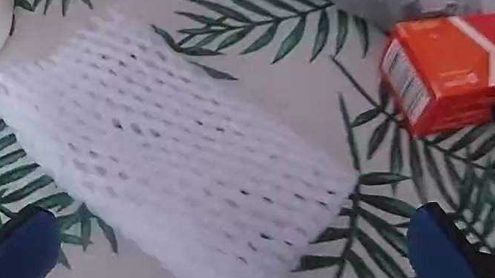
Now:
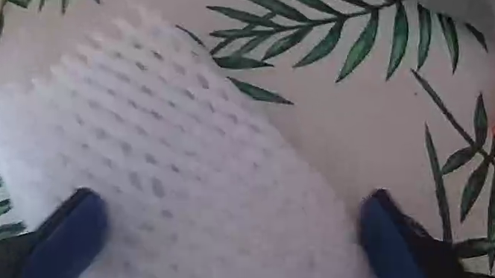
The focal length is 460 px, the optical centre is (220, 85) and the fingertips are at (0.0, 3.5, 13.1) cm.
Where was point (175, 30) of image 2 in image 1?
[149, 30]
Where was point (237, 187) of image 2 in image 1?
[198, 137]
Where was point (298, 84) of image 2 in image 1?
[243, 66]
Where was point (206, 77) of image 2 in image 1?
[175, 60]
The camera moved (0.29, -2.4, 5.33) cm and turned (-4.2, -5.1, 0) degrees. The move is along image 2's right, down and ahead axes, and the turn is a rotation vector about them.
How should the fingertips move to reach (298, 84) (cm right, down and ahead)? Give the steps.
Same point in image 1: (243, 66)
Lens distortion: small
Corrected for the turn = (243, 66) rotated by (4.2, 5.1, 0) degrees = (285, 32)
Disparity in y = 32 - 84 = -52 px
Pixels from centre = 32 - 85 = -53 px
Depth = (focal length * move down - pixels from centre * move ahead) / disparity = (460 * (-2.4) - (-53) * 5.33) / (-52) = (-1104 - (-282.49)) / (-52) = -821.51 / (-52) = 15.8 cm
Right of the camera = (x - centre x) * depth / focal length = (298 - 220) * 15.8 / 460 = 2.7 cm
Down from the camera = (y - centre y) * depth / focal length = (84 - 85) * 15.8 / 460 = 0.0 cm
Offset = (right, down, depth) - fingertips = (2.7, 0.0, 15.8) - (0.0, 3.5, 13.1) = (2.7, -3.5, 2.7) cm
Between the fingers? no
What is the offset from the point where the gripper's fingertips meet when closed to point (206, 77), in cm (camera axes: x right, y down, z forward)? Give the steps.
Same point in image 1: (175, 60)
Lens distortion: small
Corrected for the turn = (175, 60) rotated by (4.2, 5.1, 0) degrees = (216, 26)
Disparity in y = 26 - 77 = -51 px
Pixels from centre = 26 - 85 = -59 px
Depth = (focal length * move down - pixels from centre * move ahead) / disparity = (460 * (-2.4) - (-59) * 5.33) / (-51) = (-1104 - (-314.47)) / (-51) = -789.53 / (-51) = 15.5 cm
Right of the camera = (x - centre x) * depth / focal length = (206 - 220) * 15.5 / 460 = -0.5 cm
Down from the camera = (y - centre y) * depth / focal length = (77 - 85) * 15.5 / 460 = -0.3 cm
Offset = (right, down, depth) - fingertips = (-0.5, -0.3, 15.5) - (0.0, 3.5, 13.1) = (-0.5, -3.8, 2.4) cm
Between the fingers? no
